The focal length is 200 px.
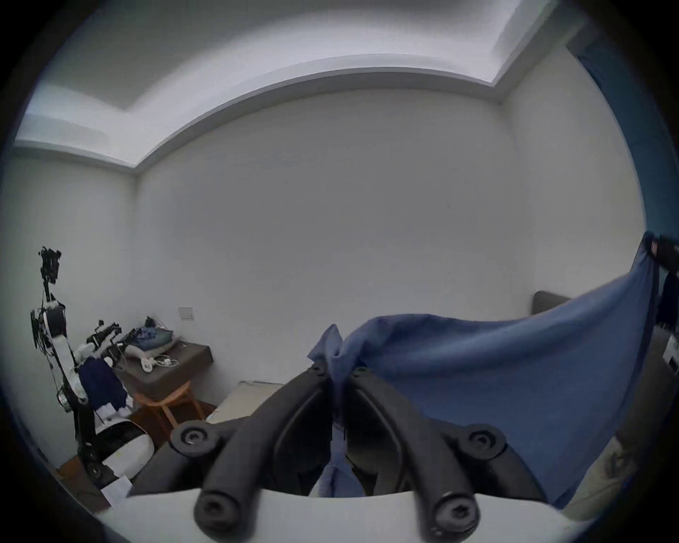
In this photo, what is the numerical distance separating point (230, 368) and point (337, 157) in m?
1.577

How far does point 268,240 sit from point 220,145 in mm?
835

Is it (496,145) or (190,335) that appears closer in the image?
(496,145)

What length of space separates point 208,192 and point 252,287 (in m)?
0.738

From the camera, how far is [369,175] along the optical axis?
99.0 centimetres

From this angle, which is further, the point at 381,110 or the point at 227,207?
the point at 227,207

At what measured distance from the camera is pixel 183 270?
3.916 feet

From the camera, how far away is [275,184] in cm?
105.3

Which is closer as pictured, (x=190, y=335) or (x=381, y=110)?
(x=381, y=110)

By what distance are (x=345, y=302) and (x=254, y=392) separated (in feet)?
2.760

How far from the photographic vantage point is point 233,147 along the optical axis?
106.0 centimetres

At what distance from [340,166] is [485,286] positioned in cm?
106.2

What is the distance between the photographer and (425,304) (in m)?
1.021

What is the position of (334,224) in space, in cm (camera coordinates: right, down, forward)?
(-2.9, -25.1, 103.8)

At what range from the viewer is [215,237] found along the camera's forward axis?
1132 millimetres

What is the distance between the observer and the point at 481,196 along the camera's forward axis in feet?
3.020

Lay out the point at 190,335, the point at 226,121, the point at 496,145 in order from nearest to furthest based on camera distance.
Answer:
the point at 496,145
the point at 226,121
the point at 190,335

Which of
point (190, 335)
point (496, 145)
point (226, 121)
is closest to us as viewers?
point (496, 145)

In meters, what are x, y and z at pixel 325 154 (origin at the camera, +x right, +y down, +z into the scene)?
(-0.079, -0.662, 1.003)

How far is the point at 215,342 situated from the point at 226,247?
69.0 cm

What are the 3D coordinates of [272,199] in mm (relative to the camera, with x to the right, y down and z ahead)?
(-386, -415, 1064)

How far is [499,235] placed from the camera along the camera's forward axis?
36.51 inches

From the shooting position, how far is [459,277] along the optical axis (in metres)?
0.983
